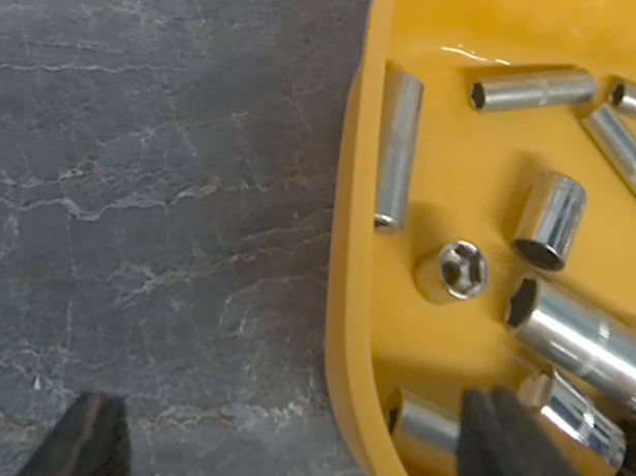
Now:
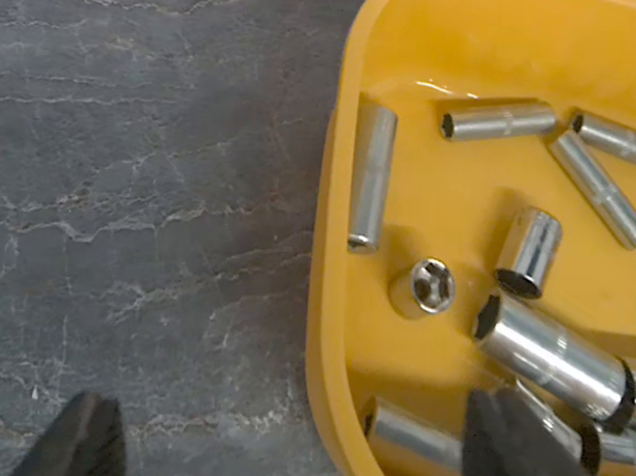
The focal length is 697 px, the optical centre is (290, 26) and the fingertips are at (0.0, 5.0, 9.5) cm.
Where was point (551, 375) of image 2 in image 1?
[591, 366]
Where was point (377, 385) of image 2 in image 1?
[404, 376]
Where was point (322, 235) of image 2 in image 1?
[344, 215]
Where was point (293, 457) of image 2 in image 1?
[315, 452]
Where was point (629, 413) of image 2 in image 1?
out of view
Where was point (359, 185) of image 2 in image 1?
[384, 159]
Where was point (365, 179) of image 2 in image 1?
[389, 154]
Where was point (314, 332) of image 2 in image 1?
[337, 320]
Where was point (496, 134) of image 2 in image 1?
[530, 104]
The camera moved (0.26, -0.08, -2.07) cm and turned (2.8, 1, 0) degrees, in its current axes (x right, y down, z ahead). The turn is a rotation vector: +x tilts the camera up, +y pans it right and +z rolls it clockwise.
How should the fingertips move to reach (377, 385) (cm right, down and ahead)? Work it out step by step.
In image 1: (404, 376)
Lens distortion: small
Corrected for the turn = (404, 376) rotated by (-2.8, -1, 0) degrees = (394, 419)
Disparity in y = 419 - 385 = 34 px
Pixels from centre = 419 - 26 = 393 px
Depth = (focal length × move down - pixels from centre × move ahead) / disparity = (697 × (-0.08) - 393 × (-2.07)) / 34 = (-55.76 - (-813.51)) / 34 = 757.75 / 34 = 22.3 cm
Right of the camera ≈ 2.8 cm
Down from the camera ≈ 10.8 cm
Offset = (right, down, depth) - fingertips = (2.8, 10.8, 22.3) - (0.0, 5.0, 9.5) = (2.8, 5.8, 12.8) cm
Between the fingers? no
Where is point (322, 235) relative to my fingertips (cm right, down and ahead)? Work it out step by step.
In image 1: (344, 215)
Lens distortion: small, but non-square pixels can throw off triangulation
Depth ≈ 18.4 cm
Right of the camera ≈ 0.8 cm
Down from the camera ≈ 5.2 cm
Offset = (right, down, depth) - fingertips = (0.8, 5.2, 18.4) - (0.0, 5.0, 9.5) = (0.8, 0.2, 8.9) cm
Between the fingers? no
